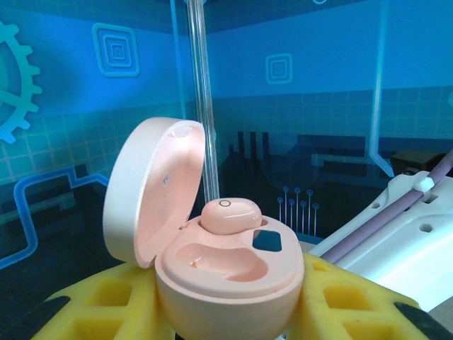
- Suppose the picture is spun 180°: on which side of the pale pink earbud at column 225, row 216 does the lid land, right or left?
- right
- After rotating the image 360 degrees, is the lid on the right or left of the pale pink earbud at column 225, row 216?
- left
